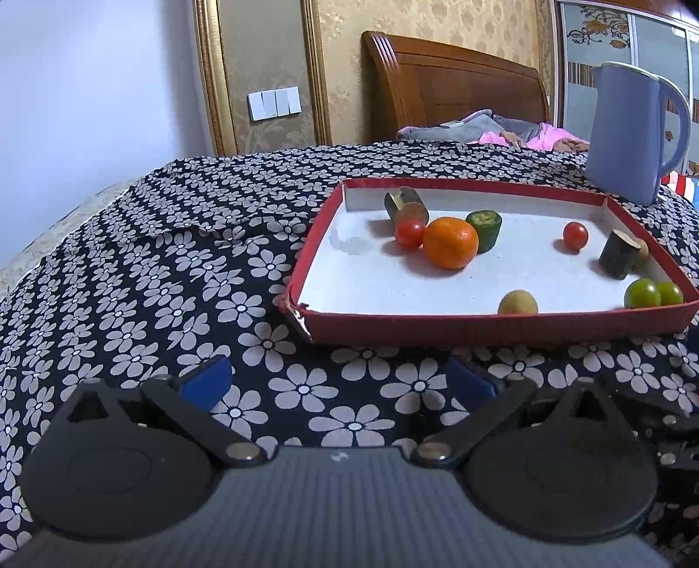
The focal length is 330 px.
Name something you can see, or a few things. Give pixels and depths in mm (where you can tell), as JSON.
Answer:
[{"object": "blue jug", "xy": [631, 131]}, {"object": "yellowish fruit", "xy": [518, 303], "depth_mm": 173}, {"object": "red-rimmed tray", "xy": [503, 326], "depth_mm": 159}, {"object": "wooden headboard", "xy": [455, 88], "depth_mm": 1266}]

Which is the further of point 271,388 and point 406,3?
point 406,3

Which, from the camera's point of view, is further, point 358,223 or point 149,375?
point 358,223

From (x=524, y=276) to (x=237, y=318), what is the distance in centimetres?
21.8

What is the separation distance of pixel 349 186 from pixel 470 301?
0.172 meters

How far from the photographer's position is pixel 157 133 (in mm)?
799

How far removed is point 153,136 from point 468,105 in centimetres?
137.7

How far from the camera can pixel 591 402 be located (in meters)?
0.065

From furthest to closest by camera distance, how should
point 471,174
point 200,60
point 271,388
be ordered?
point 200,60, point 471,174, point 271,388

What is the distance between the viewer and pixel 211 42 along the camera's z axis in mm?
684

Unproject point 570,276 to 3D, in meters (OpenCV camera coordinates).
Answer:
(0.192, -0.002, 0.221)

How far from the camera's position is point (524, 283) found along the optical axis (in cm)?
22.0

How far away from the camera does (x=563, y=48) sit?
2079 mm

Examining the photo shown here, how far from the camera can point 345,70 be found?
103.0cm

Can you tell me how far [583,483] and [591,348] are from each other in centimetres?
17.1

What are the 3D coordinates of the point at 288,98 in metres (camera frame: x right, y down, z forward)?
(-0.159, -0.573, 0.920)

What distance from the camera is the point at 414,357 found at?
182 millimetres

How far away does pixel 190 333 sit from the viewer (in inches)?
8.14
